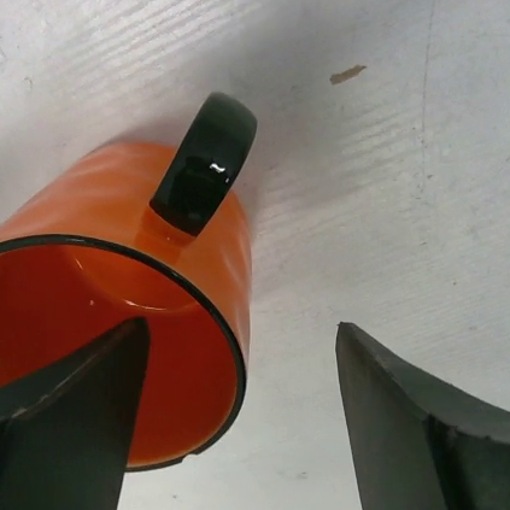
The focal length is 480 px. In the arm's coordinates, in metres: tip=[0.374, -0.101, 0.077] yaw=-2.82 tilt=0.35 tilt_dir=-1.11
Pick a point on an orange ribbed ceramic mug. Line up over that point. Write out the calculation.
Orange ribbed ceramic mug: at (139, 232)
Spot straight below the gripper: (239, 331)
Error right in the image ≈ -0.022 m
Error up in the image ≈ 0.041 m
Image right, in the arm's axes = (cos(yaw), sin(yaw)) = (cos(-2.82), sin(-2.82)) = (-0.949, -0.316)
Image up, in the arm's axes = (-sin(yaw), cos(yaw)) = (0.316, -0.949)
Move = error right × image right + error up × image up = -0.022 × (-0.949, -0.316) + 0.041 × (0.316, -0.949) = (0.034, -0.032) m
Target = tip + move = (0.374, -0.101) + (0.034, -0.032) = (0.408, -0.133) m
Length of the move = √(0.034² + (-0.032)²) = 0.047 m
Lined up to begin with (within 0.02 m)? 0.047 ≥ 0.02, so no
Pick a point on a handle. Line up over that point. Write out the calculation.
Handle: at (207, 162)
Spot straight below the gripper: (239, 331)
Error right in the image ≈ -0.005 m
Error up in the image ≈ 0.058 m
Image right, in the arm's axes = (cos(yaw), sin(yaw)) = (cos(-2.82), sin(-2.82)) = (-0.949, -0.316)
Image up, in the arm's axes = (-sin(yaw), cos(yaw)) = (0.316, -0.949)
Move = error right × image right + error up × image up = -0.005 × (-0.949, -0.316) + 0.058 × (0.316, -0.949) = (0.023, -0.053) m
Target = tip + move = (0.374, -0.101) + (0.023, -0.053) = (0.397, -0.154) m
Length of the move = √(0.023² + (-0.053)²) = 0.058 m
Lined up to begin with (within 0.02 m)? 0.058 ≥ 0.02, so no
